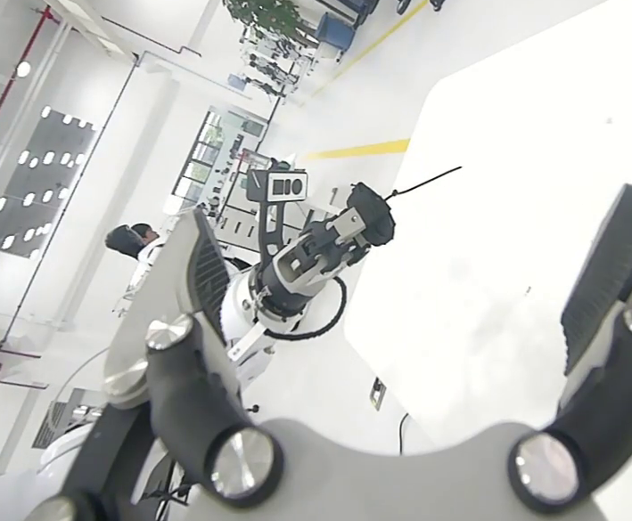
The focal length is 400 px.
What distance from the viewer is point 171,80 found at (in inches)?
272.54

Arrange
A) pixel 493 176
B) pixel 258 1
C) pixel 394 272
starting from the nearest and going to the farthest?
1. pixel 493 176
2. pixel 394 272
3. pixel 258 1

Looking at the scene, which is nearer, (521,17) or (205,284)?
(205,284)

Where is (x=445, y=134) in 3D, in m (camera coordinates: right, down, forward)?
(0.243, -0.239, 0.687)

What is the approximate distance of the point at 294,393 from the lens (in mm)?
3039

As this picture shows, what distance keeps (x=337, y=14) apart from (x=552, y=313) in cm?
539.6

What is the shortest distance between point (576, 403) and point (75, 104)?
835.1 centimetres

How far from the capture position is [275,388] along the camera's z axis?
3465 millimetres

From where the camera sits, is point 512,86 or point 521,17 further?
point 521,17

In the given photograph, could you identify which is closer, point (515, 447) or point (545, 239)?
point (515, 447)

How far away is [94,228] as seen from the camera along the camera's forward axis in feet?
23.752

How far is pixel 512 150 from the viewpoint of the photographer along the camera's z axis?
1.624 feet

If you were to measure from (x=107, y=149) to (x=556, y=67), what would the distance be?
769.1 centimetres

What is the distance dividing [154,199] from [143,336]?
7655 millimetres

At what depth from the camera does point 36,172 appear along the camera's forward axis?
7126 millimetres

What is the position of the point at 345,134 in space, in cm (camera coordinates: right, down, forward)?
(31.3, -129.4, 387.7)

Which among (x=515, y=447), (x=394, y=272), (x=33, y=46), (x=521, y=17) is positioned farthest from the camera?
(x=33, y=46)

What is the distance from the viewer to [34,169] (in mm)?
7116

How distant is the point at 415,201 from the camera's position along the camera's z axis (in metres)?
0.728

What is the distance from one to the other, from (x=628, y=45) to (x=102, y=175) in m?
7.782

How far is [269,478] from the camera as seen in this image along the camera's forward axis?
65mm

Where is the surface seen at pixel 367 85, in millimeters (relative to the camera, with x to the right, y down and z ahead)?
(520, -1772, 3723)

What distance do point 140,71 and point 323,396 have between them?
653.7 cm
